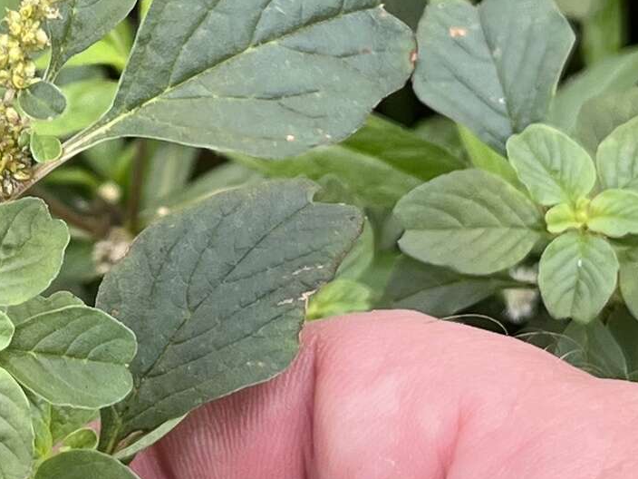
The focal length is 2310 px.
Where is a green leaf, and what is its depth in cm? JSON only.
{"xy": [260, 46], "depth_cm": 24.3}
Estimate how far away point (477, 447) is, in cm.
26.4
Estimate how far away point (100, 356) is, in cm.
22.4
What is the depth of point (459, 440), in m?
0.27
